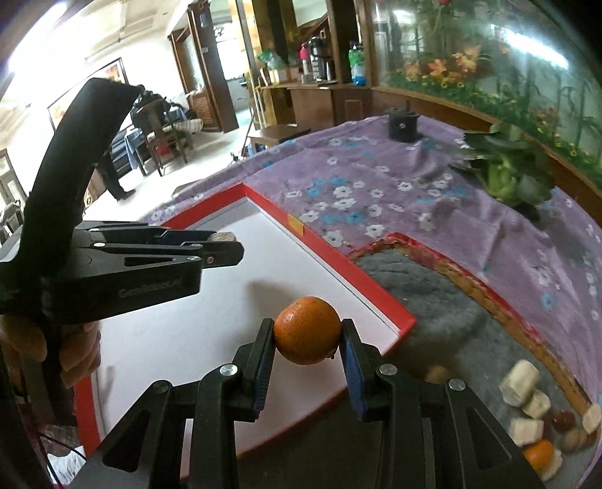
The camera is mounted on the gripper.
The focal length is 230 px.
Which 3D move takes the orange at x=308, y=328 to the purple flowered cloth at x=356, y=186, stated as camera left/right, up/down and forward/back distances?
6.8 centimeters right, 13.5 centimeters up and 18.7 centimeters forward.

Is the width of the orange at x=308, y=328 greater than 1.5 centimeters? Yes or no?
Yes.

